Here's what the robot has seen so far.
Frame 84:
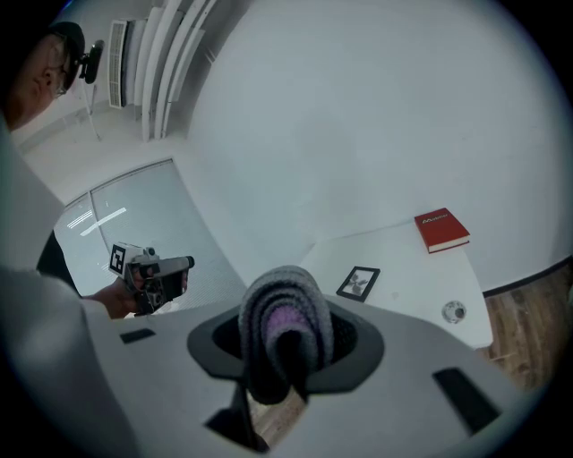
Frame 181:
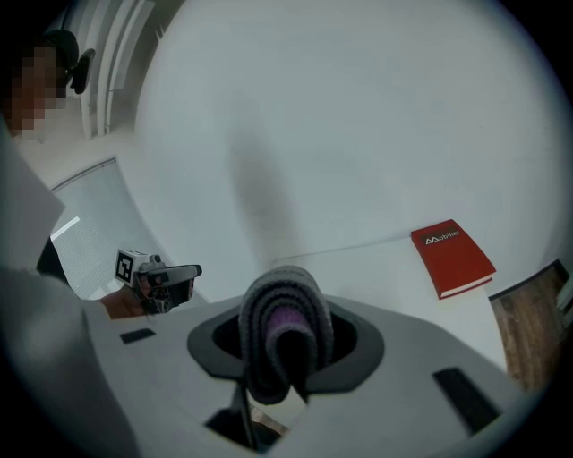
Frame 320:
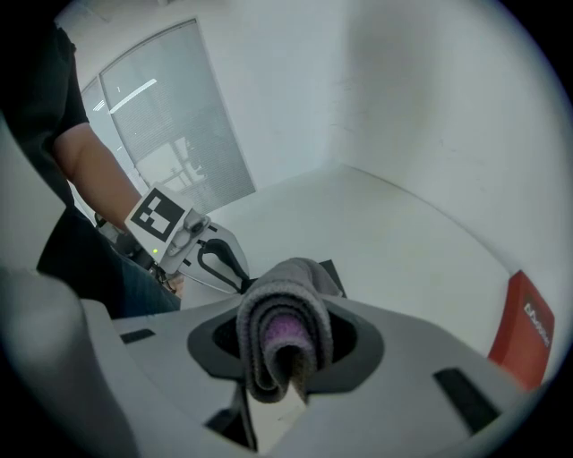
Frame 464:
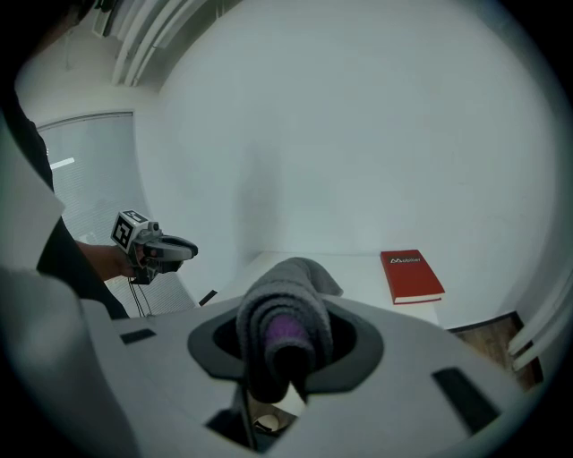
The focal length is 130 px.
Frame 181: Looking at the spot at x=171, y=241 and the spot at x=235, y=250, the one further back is the spot at x=171, y=241.
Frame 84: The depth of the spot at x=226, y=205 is 1.45m.
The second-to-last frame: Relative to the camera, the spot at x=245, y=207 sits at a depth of 0.41m.
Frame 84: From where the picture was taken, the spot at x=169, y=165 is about 1.22m away.
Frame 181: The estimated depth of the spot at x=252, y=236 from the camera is 0.74m.
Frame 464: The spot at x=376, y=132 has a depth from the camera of 0.38m.
